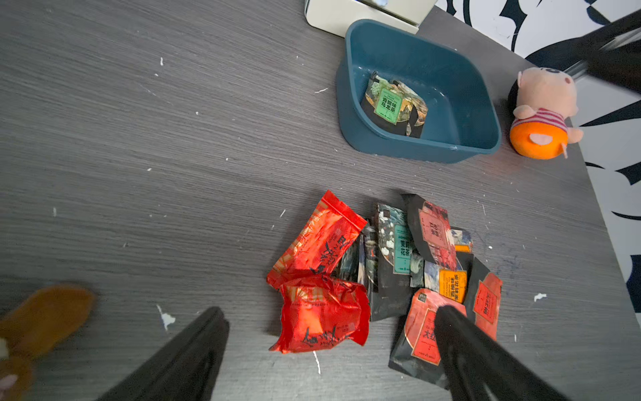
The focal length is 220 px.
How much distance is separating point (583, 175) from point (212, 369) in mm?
793

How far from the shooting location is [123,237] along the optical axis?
0.190m

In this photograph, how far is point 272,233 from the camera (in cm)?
23.4

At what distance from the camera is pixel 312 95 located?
0.305 m

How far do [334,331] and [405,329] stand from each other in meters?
0.094

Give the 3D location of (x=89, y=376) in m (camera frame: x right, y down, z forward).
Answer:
(-0.169, 0.122, 0.161)

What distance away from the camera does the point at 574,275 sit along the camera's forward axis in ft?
1.315

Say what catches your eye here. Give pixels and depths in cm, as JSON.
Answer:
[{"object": "table", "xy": [138, 138], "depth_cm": 21.5}]

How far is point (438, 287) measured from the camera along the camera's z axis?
261 mm

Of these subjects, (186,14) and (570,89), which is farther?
(570,89)

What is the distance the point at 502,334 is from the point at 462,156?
0.235 meters

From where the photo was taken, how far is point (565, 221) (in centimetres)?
44.1

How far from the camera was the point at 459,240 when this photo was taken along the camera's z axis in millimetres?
304

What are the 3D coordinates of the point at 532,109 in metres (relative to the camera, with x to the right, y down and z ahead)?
(0.386, -0.148, 0.414)

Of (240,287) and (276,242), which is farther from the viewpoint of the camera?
(276,242)

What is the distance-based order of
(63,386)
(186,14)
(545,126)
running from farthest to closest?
(545,126)
(186,14)
(63,386)

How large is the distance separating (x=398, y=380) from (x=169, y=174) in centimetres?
30.6

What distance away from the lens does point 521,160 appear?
1.468 feet
